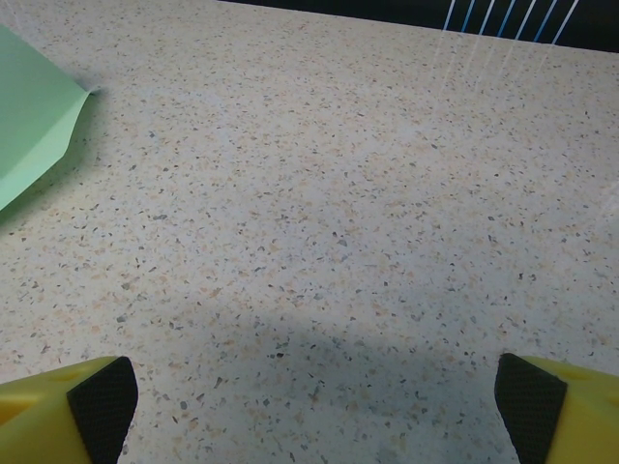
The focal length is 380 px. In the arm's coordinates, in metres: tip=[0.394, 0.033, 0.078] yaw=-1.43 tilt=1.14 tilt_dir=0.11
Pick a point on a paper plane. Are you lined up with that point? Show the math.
Paper plane: at (29, 116)
Where the gripper would land if it went straight down: (305, 436)
Offset right in the image: about -0.179 m
Offset up in the image: about 0.178 m
Image right, in the arm's axes = (cos(yaw), sin(yaw)) = (cos(-1.43), sin(-1.43)) = (0.140, -0.990)
Image up, in the arm's axes = (-sin(yaw), cos(yaw)) = (0.990, 0.140)
Move = offset right * image right + offset up * image up = -0.179 * (0.140, -0.990) + 0.178 * (0.990, 0.140) = (0.151, 0.202) m
New position = tip + move = (0.394, 0.033) + (0.151, 0.202) = (0.545, 0.235) m
Distance to move = sqrt(0.151^2 + 0.202^2) = 0.252 m
Lined up (within 0.02 m)? 0.252 >= 0.02, so no
